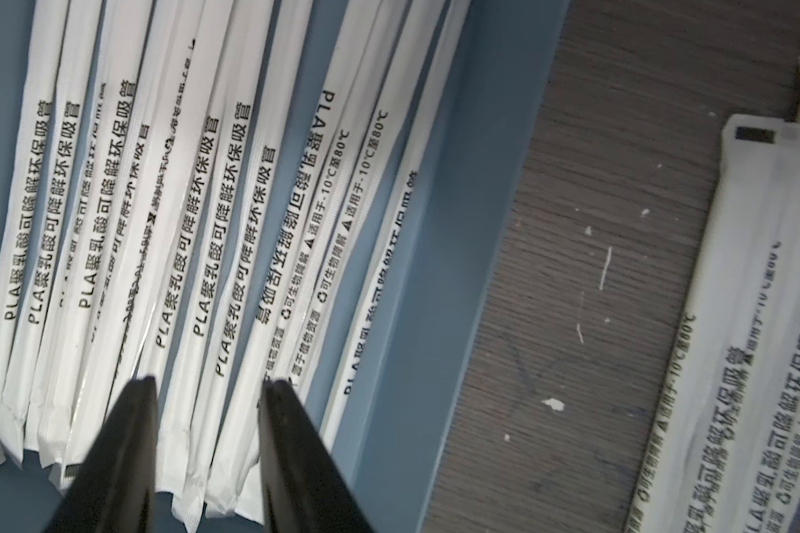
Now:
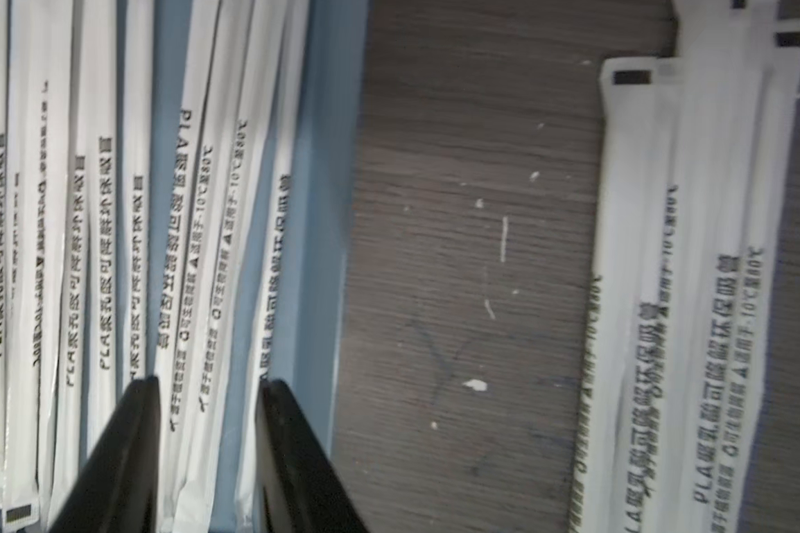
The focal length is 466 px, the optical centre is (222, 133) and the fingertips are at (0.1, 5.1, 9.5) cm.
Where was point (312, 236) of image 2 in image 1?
[427, 235]
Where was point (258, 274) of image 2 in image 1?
[369, 264]
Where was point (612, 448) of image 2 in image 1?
[679, 481]
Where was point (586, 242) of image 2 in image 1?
[682, 283]
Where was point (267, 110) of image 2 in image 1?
[407, 106]
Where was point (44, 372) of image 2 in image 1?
[133, 330]
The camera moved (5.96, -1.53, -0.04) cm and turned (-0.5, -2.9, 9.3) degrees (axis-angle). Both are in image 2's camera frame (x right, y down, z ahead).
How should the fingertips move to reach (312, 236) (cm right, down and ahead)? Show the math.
Match in image 1: (427, 235)
Lens distortion: small
With the camera's turn undone = (427, 235) rotated by (0.5, 2.9, -9.3) degrees = (469, 196)
Shift in x = 469 - 312 = 157 px
Pixels from centre = 469 - 222 = 247 px
Depth = (focal length × move right - pixels from centre × move ahead) / shift = (466 × 5.96 - 247 × (-0.04)) / 157 = (2777.36 - (-9.88)) / 157 = 2787.24 / 157 = 17.8 cm
Right of the camera ≈ 3.4 cm
Down from the camera ≈ 3.7 cm
From the fingertips = (right, down, depth) - fingertips = (3.4, 3.7, 17.8) - (0.1, 5.1, 9.5) = (3.3, -1.4, 8.3) cm
Is that point where the fingertips would close? no
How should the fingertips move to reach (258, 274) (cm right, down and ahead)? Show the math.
Match in image 1: (369, 264)
Lens distortion: small
With the camera's turn undone = (369, 264) rotated by (0.5, 2.9, -9.3) degrees = (414, 234)
Shift in x = 414 - 258 = 156 px
Pixels from centre = 414 - 222 = 192 px
Depth = (focal length × move right - pixels from centre × move ahead) / shift = (466 × 5.96 - 192 × (-0.04)) / 156 = (2777.36 - (-7.68)) / 156 = 2785.04 / 156 = 17.9 cm
Right of the camera ≈ 1.4 cm
Down from the camera ≈ 5.0 cm
From the fingertips = (right, down, depth) - fingertips = (1.4, 5.0, 17.9) - (0.1, 5.1, 9.5) = (1.3, -0.1, 8.4) cm
Is that point where the fingertips would close? no
